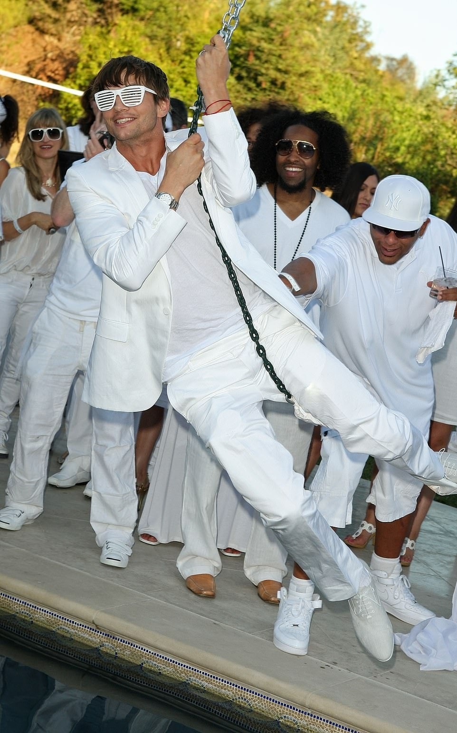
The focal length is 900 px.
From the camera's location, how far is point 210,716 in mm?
3480

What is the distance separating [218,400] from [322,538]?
0.65 metres

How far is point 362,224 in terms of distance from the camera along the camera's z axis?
4.30 metres

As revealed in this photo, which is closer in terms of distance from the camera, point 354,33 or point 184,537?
point 184,537

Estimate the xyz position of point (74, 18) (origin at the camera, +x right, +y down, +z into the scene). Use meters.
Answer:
(-4.64, -10.51, 27.31)

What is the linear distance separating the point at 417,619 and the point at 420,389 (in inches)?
42.5

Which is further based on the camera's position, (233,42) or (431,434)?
(233,42)

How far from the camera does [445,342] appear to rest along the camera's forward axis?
16.8 ft

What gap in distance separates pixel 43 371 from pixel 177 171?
5.73ft

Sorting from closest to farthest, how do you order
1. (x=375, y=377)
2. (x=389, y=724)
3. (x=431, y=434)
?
(x=389, y=724), (x=375, y=377), (x=431, y=434)

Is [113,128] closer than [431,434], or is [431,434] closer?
[113,128]

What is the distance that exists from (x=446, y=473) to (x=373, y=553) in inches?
31.6

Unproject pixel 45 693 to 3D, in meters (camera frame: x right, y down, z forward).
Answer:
(-0.71, 1.28, 3.53)

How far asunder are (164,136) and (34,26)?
1017 inches

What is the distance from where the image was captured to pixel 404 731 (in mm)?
3180

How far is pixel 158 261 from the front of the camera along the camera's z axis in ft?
11.1

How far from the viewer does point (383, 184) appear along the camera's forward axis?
414cm

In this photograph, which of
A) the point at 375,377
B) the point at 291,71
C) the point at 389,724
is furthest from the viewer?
the point at 291,71

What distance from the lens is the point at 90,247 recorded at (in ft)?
11.7

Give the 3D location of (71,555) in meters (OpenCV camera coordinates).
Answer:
(-0.77, 0.93, 4.44)

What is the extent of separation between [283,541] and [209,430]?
21.2 inches

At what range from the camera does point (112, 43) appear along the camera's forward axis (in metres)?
27.3

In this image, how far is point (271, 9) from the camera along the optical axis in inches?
1156
